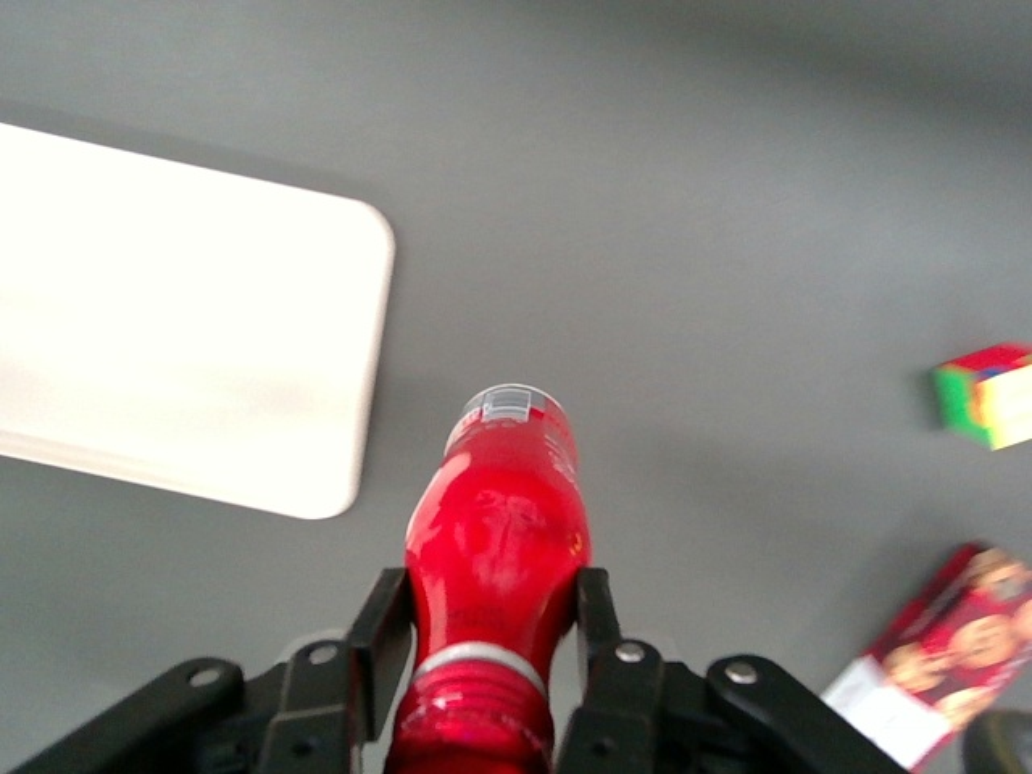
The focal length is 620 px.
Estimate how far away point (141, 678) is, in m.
0.58
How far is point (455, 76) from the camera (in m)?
0.46
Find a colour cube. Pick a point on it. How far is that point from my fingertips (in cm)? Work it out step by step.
Where the fingertips would meet: pixel (484, 601), depth: about 15.5 cm
Colour cube: pixel (984, 387), depth: about 45.5 cm
Forward = object depth - fingertip depth = 45.5 - 15.5 = 30.0 cm
Right of the fingertips: about 35.0 cm
Down from the fingertips: about -5.3 cm
Total distance = sqrt(forward^2 + right^2 + down^2) = sqrt(30.0^2 + 35.0^2 + (-5.3)^2) = 46.4 cm
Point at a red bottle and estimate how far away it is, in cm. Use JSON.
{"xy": [495, 540], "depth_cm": 14.9}
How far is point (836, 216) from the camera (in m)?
0.48
